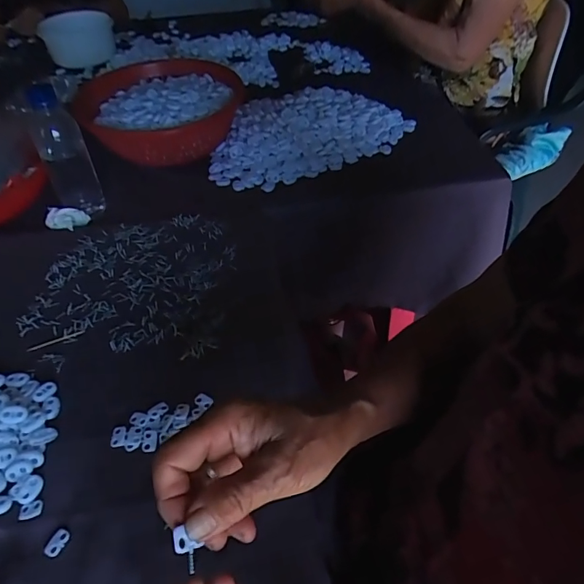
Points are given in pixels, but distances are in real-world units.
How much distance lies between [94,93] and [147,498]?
2.051 ft

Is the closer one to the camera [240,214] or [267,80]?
[240,214]

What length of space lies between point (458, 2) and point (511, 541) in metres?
0.83

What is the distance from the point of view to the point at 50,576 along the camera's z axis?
0.33 metres

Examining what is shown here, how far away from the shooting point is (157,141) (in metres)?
0.62

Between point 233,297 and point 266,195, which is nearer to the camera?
point 233,297

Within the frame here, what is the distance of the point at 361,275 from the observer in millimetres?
731

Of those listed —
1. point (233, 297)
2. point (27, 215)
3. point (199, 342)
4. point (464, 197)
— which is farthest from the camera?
point (464, 197)

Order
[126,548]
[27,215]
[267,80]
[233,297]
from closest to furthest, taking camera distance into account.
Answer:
[126,548]
[233,297]
[27,215]
[267,80]

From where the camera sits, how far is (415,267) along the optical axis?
743 millimetres

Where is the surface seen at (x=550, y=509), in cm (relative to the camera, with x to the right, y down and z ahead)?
(11.9, 10.0, 20.3)

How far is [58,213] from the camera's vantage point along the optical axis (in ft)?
1.96

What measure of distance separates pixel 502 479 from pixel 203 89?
0.69 m

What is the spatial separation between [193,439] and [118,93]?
68.5 centimetres

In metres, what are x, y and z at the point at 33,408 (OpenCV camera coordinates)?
(-0.240, 0.108, 0.408)

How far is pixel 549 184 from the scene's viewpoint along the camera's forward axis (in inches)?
38.54

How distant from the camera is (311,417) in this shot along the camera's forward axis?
0.25 meters

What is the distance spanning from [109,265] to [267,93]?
515mm

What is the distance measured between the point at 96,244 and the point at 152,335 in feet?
0.58

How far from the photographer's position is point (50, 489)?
0.36 metres

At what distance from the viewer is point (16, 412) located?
0.40m

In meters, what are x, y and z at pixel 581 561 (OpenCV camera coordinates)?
(0.121, 0.112, 0.183)

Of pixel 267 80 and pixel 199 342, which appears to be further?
pixel 267 80
